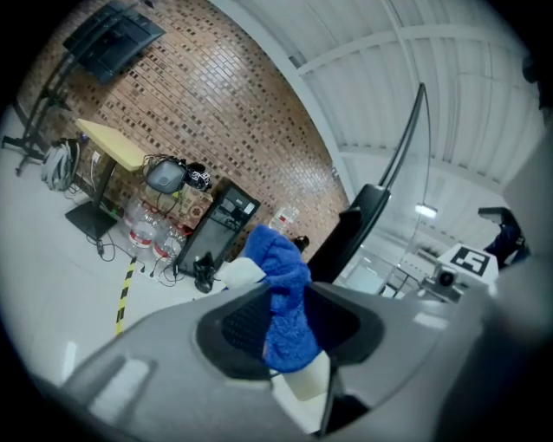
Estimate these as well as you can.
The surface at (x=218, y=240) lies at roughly 46.1 inches from the camera.
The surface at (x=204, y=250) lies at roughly 44.6 inches from the camera.
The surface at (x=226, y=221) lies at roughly 45.1 inches from the camera.
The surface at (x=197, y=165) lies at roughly 41.2 inches from the camera.
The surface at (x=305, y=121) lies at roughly 59.2 inches from the camera.
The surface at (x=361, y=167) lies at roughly 86.5 inches from the camera.
